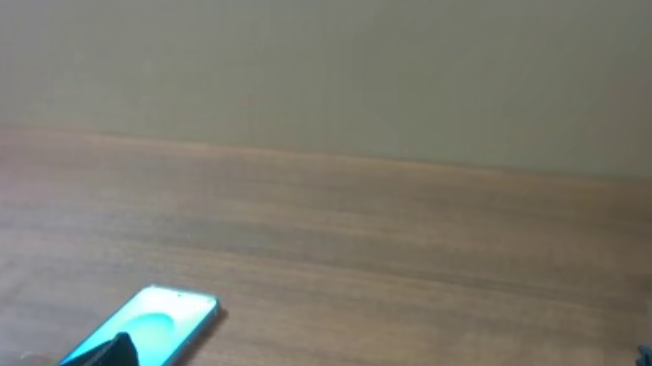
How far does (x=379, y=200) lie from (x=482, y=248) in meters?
0.129

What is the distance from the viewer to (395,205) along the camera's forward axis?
54.1 cm

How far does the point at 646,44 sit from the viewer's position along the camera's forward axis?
0.505 m

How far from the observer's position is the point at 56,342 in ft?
1.276

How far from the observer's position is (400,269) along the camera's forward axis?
439mm

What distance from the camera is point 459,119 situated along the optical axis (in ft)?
1.984

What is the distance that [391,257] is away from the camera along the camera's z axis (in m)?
0.455

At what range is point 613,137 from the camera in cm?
55.5

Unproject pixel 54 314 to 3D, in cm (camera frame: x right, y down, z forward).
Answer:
(-19.8, 9.7, 41.7)

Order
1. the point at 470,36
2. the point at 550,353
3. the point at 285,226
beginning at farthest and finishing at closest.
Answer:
the point at 470,36, the point at 285,226, the point at 550,353

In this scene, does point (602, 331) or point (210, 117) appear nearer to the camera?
point (602, 331)

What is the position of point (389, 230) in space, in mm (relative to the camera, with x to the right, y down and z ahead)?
(61, 45, 498)

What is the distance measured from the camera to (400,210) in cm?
52.9

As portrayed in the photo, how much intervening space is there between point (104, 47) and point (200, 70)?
0.134 metres

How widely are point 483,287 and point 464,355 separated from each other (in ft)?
0.262

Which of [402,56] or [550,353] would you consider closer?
[550,353]

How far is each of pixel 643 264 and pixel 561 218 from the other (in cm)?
9.3

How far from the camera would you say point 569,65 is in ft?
1.767

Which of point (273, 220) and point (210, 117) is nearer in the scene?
point (273, 220)

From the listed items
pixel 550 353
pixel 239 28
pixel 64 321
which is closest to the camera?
pixel 550 353

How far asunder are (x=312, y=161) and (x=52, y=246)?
0.283 metres

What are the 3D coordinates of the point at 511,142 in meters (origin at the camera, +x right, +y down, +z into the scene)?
(0.217, -0.048, 0.596)

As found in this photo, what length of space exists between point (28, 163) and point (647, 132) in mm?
729
